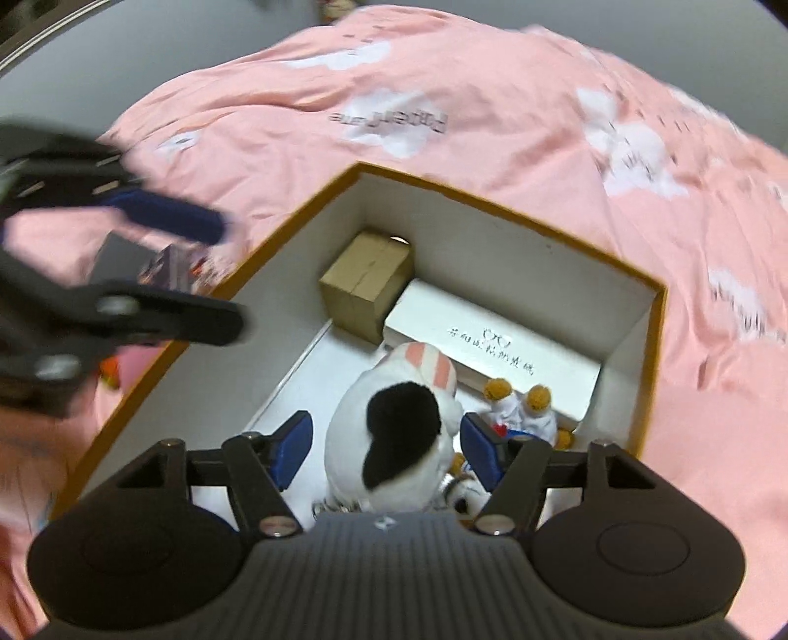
**Viewed in portrait after a clockwise quarter-turn, does the dark packet @ (163, 261) lie toward the bottom or top?
A. bottom
B. top**
B

**Which way should the camera turn, right or left, for the dark packet @ (163, 261) to leave the frame before whatever is at the centre of the current view does?
A. right
B. left**
A

